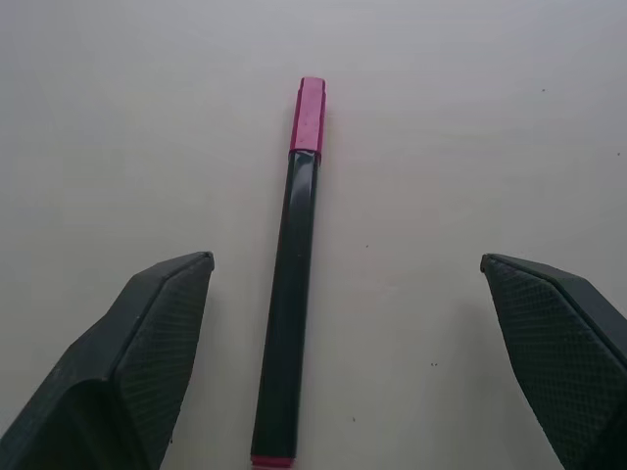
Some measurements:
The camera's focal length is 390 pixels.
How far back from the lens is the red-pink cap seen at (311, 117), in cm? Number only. 12.5
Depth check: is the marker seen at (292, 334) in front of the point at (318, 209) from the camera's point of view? Yes
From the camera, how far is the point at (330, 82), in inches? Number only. 5.7
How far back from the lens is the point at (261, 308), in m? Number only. 0.108
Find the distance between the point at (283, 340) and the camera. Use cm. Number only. 9.8
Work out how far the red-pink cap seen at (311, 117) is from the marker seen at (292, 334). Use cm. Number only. 6.9
